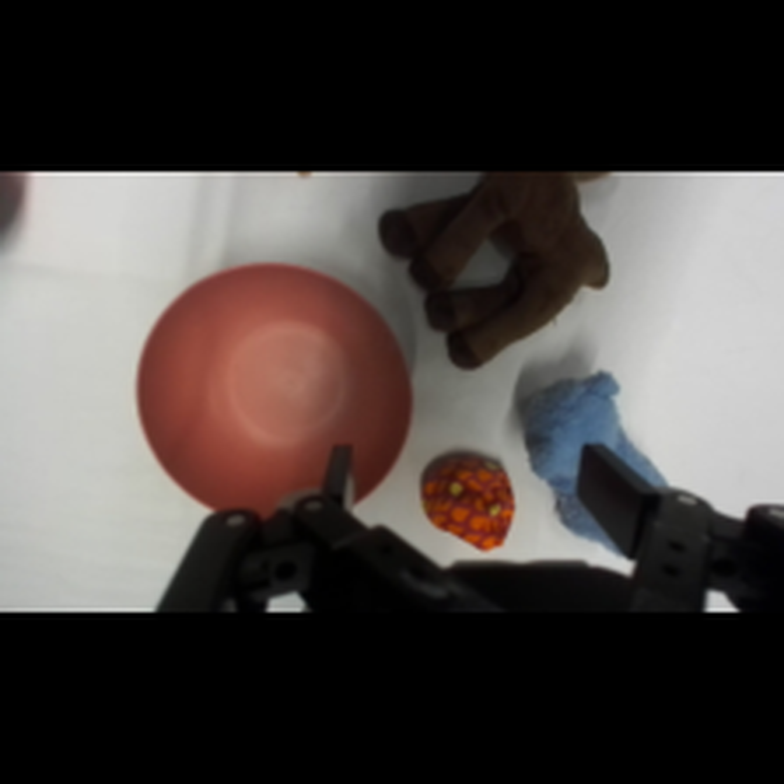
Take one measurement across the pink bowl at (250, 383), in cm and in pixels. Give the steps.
Real span: about 17.4 cm
Edges: (140, 408), (402, 366)
Span in pixels = sqrt((402 - 140)^2 + (408 - 366)^2) = 265 px
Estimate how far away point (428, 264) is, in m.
0.290
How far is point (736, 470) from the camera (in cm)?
37.2
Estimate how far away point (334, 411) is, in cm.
33.8
